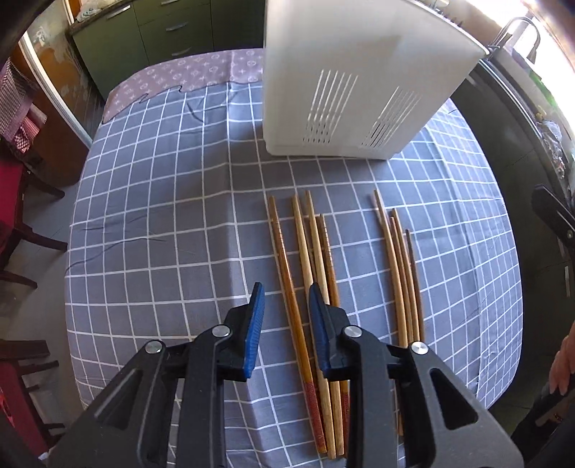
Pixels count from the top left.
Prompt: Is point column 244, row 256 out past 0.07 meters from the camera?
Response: Yes.

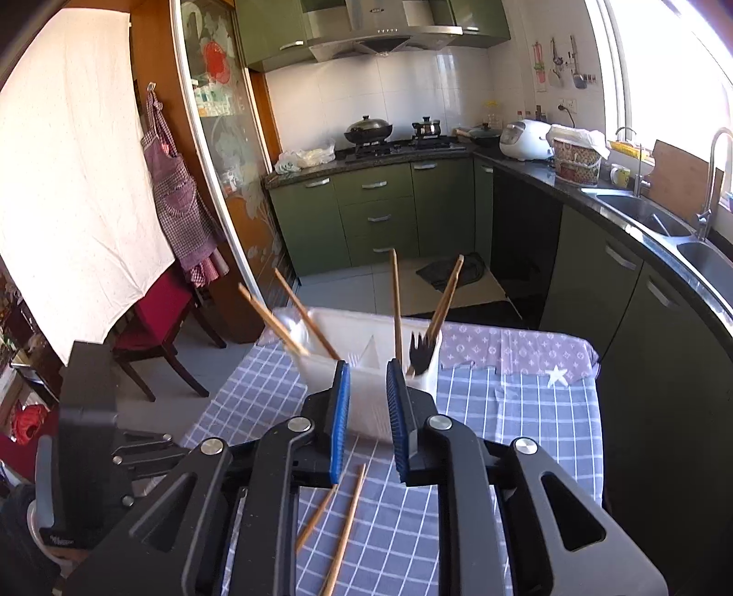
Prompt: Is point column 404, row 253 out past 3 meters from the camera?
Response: No.

